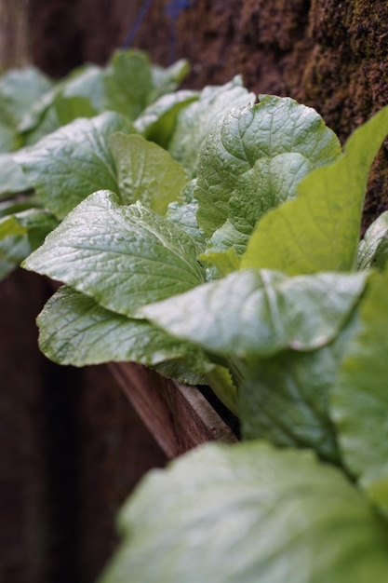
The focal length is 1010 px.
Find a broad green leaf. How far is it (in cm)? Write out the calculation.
Pixel: (260, 312)
Edges: (140, 316), (358, 299)
Size in the image = √((358 - 140)² + (316 - 299)²) = 219 px
Physical size ≈ 15.0 cm
Distance from the camera = focal length × physical size / size in the image = 1010 × 15.0 / 219 = 69.2 cm
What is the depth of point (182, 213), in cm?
95.0
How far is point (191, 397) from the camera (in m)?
0.869
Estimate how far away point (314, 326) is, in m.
0.689
